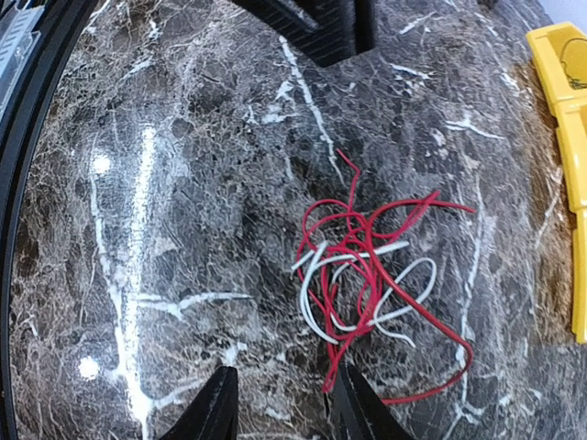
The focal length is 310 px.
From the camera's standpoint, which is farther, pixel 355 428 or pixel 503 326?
pixel 503 326

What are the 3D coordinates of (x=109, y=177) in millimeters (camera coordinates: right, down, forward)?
(-122, -30, 195)

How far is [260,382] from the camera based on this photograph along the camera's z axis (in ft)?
0.565

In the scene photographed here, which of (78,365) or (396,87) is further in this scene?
(396,87)

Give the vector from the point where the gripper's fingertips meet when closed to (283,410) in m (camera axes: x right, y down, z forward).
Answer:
(-0.001, 0.064, 0.075)

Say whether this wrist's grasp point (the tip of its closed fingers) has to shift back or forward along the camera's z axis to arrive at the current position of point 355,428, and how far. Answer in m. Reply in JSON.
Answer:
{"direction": "back", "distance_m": 0.018}

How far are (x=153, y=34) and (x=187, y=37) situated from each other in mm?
34

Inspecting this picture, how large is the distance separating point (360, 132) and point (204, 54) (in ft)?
0.469

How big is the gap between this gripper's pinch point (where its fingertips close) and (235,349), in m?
0.091

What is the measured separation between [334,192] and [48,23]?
0.356m

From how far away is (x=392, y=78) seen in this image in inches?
9.55

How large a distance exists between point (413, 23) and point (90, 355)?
1.346 ft

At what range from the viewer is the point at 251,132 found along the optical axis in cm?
21.4

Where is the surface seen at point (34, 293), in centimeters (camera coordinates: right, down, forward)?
(-17.5, 5.1, 16.7)

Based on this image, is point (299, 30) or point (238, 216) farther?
point (238, 216)

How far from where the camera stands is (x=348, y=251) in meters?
0.196

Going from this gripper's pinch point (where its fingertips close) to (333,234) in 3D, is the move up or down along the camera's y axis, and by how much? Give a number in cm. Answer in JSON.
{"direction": "up", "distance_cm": 4.3}

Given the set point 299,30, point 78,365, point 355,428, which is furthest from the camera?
point 78,365

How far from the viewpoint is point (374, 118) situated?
0.228 m

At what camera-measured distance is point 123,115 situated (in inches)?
8.20

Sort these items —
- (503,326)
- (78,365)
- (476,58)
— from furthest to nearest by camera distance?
(476,58) > (503,326) > (78,365)

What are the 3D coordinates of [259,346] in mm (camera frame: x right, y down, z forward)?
(-16, 76, 178)

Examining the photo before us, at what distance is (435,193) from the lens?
0.711ft

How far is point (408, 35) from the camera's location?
0.864 ft

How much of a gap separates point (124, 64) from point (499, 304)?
363 mm

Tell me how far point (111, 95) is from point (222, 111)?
0.314ft

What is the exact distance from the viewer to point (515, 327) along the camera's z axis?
0.196 metres
